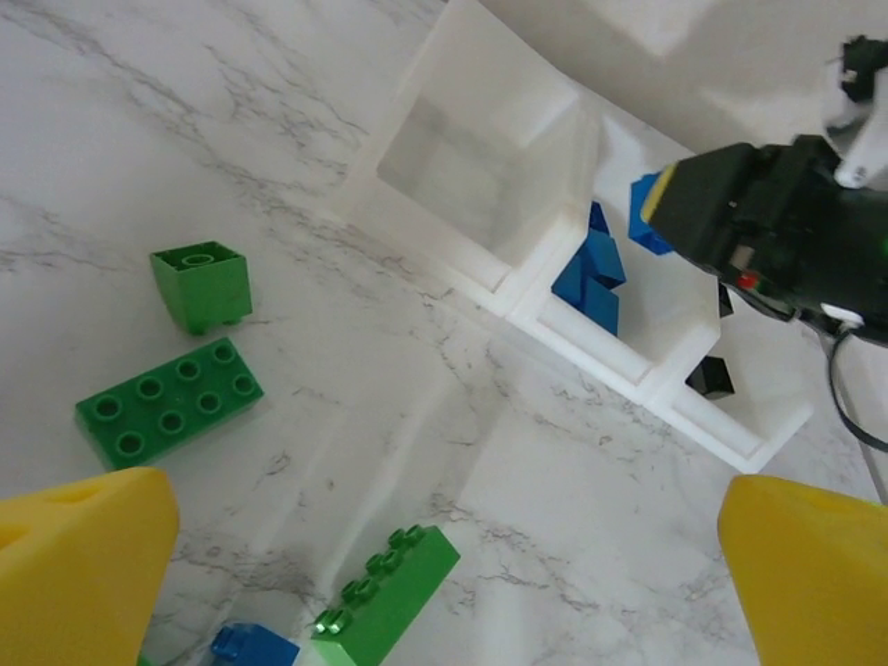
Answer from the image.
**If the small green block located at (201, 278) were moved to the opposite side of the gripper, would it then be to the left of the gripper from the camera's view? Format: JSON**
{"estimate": "no"}

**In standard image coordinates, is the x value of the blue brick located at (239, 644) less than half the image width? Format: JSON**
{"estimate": "yes"}

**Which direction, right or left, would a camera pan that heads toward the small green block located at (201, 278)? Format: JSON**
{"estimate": "left"}

